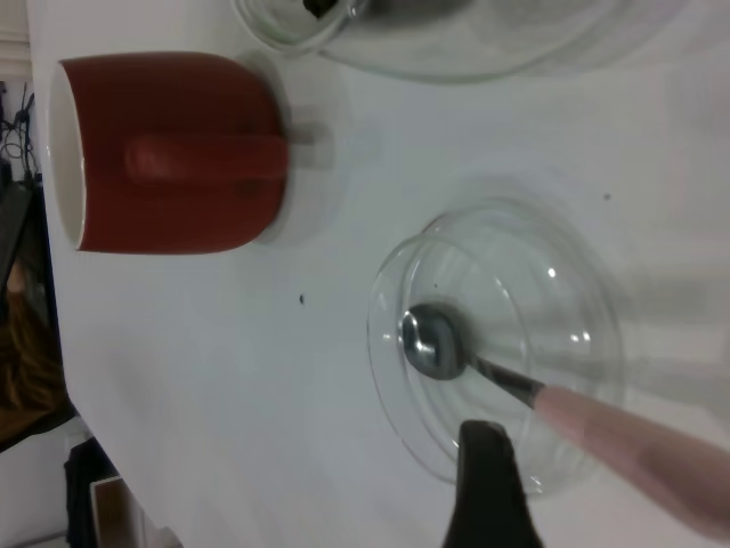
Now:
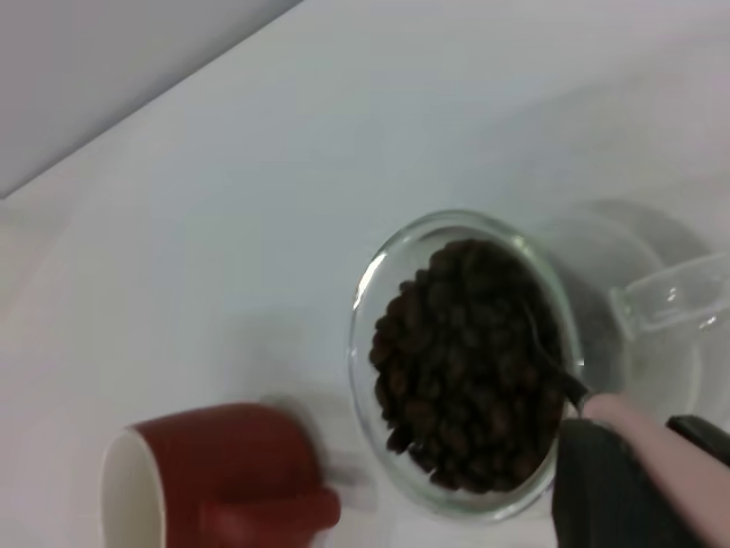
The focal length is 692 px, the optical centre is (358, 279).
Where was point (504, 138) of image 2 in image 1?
out of view
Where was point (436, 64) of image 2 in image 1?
out of view
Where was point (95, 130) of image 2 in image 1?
out of view
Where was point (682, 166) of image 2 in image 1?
out of view
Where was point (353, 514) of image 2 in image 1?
[311, 173]
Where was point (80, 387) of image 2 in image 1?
hidden
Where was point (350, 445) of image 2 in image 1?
[309, 98]
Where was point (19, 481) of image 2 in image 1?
hidden
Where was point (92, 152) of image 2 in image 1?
out of view
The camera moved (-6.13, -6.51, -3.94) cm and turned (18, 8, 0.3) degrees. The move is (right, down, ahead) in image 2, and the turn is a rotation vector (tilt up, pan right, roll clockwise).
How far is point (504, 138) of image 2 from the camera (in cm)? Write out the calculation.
Same point in image 1: out of view, so can't triangulate
Depth ≈ 28.5 cm
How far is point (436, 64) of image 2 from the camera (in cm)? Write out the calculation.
Same point in image 1: out of view, so can't triangulate
Depth ≈ 31.5 cm
